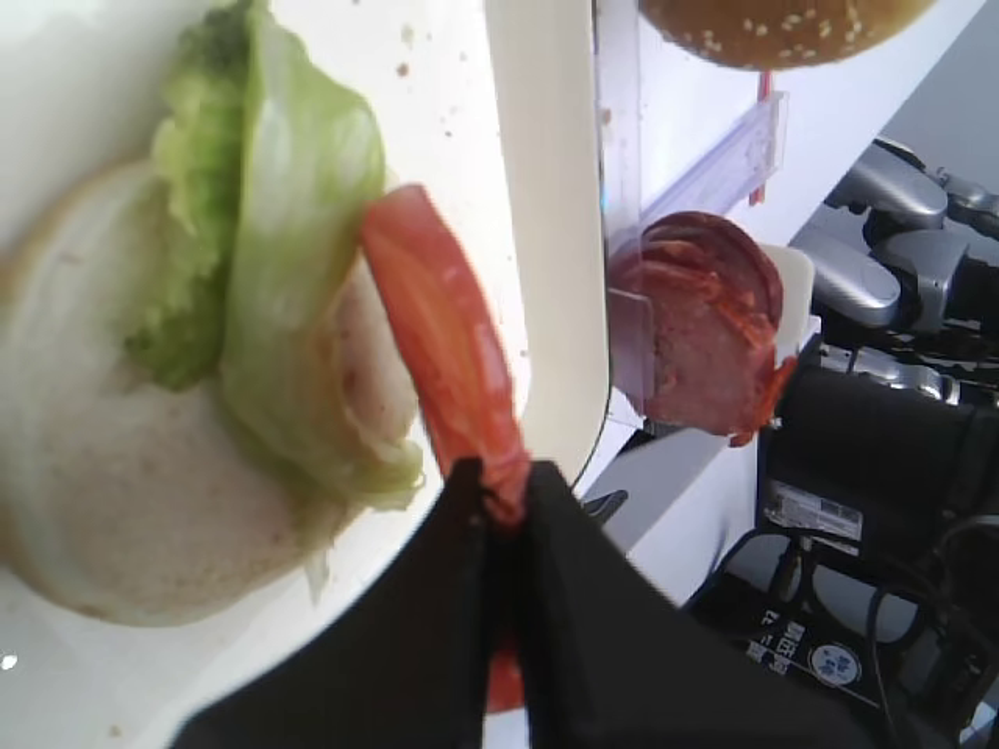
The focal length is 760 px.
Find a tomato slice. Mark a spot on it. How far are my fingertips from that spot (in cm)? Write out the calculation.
Where the fingertips would meet: at (507, 514), depth ≈ 12.1 cm
Tomato slice: at (445, 351), depth ≈ 10.8 cm
Ahead = object depth − fingertip depth = 10.8 − 12.1 = -1.3 cm
Right of the fingertips ≈ -0.9 cm
Down from the fingertips ≈ -2.6 cm
Straight-line distance = √(ahead² + right² + down²) = √((-1.3)² + (-0.9)² + (-2.6)²) = 3.0 cm
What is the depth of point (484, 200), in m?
0.20
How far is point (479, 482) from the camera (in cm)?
10.6
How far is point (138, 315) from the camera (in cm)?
11.3
